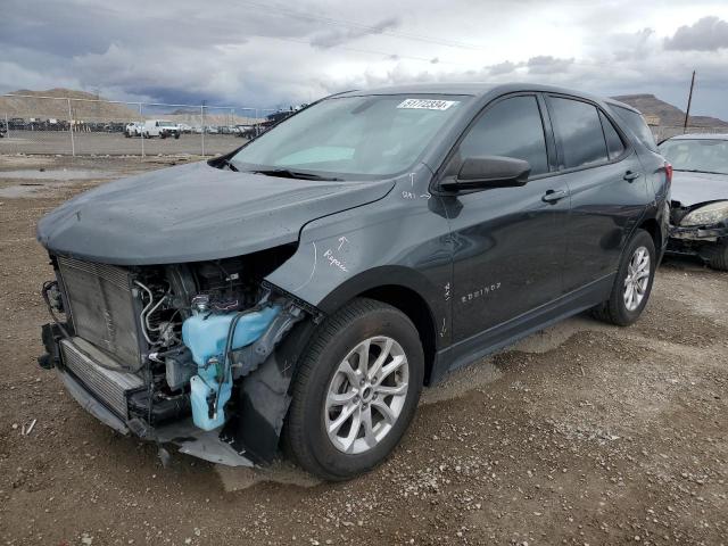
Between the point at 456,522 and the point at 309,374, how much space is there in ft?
3.06

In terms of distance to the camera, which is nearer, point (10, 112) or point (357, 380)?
point (357, 380)

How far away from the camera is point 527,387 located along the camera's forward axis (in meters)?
3.82

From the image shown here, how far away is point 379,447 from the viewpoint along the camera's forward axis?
9.29ft

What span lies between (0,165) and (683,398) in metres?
18.8

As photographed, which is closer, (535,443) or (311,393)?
(311,393)

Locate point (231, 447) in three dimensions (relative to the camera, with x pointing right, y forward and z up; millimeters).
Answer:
(-574, 2500, -757)

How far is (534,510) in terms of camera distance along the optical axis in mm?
2639

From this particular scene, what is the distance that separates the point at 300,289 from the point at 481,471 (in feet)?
4.50

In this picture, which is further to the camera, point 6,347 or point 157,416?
point 6,347

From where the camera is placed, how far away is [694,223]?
698 cm

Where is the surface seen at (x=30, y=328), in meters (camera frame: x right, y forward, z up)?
(-2.59, 4.48, -0.43)

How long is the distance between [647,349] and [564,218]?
61.5 inches

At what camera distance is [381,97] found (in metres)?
3.72

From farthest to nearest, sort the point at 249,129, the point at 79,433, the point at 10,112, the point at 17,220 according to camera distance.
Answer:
the point at 10,112
the point at 249,129
the point at 17,220
the point at 79,433

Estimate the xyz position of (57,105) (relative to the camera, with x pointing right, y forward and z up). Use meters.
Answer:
(-15.93, 29.98, 8.72)

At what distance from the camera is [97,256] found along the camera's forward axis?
2.41 meters

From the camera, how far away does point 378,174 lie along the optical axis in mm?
2980

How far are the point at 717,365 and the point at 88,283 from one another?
431cm

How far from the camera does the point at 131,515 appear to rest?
99.4 inches

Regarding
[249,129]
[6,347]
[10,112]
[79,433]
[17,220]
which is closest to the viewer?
[79,433]

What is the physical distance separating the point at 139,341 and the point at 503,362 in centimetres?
264

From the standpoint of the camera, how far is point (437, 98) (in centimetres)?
344
